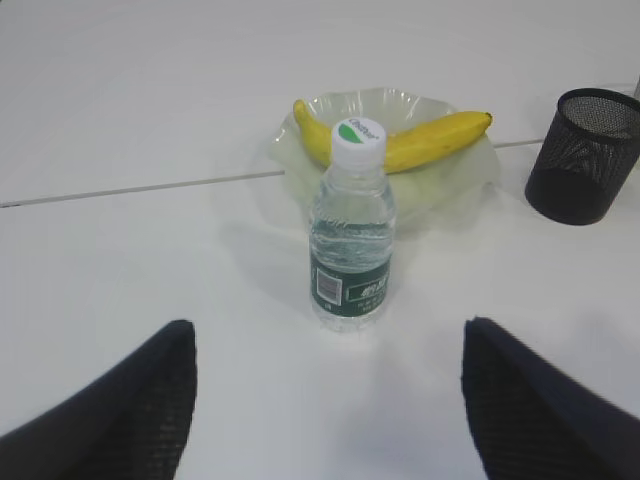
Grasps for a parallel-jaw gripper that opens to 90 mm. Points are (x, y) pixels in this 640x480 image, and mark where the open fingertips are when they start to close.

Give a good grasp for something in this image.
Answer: [[303, 163], [402, 195]]

